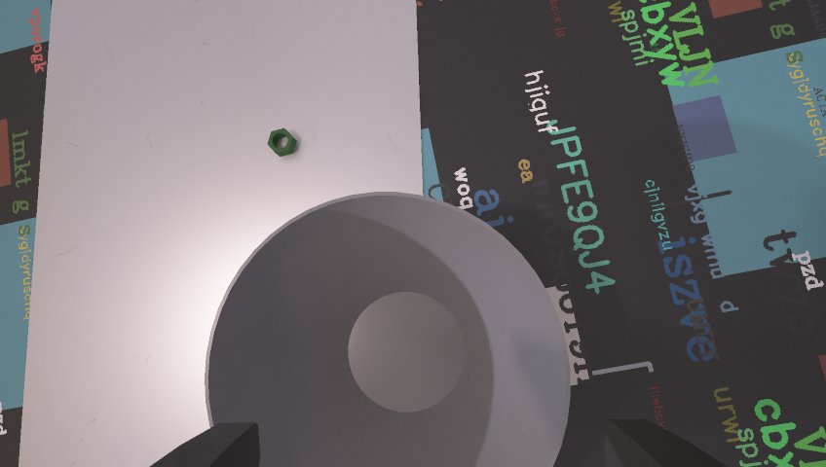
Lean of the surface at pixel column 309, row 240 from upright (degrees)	21
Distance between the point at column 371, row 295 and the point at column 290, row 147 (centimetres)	9
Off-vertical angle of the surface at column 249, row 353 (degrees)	24
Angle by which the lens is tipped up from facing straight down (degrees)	10
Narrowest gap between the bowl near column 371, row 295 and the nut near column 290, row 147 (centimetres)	8
